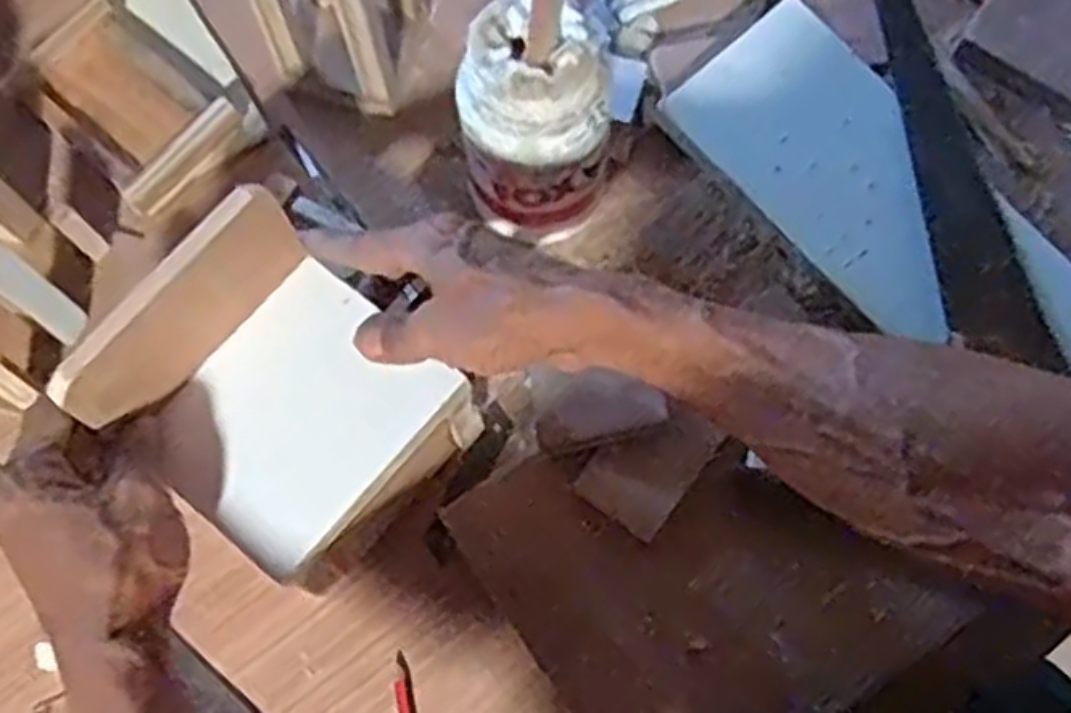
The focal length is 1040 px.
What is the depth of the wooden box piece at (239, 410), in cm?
49.1
